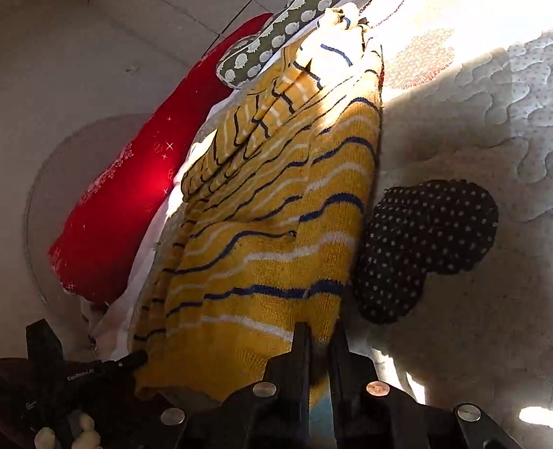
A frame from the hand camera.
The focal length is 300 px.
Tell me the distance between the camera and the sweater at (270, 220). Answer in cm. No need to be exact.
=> 22
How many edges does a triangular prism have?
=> Nine
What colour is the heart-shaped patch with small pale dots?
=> Black or very dark
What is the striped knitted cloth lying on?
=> The striped knitted cloth is lying on a quilted bed cover.
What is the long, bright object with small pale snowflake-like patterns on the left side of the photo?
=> A pillow or cushion
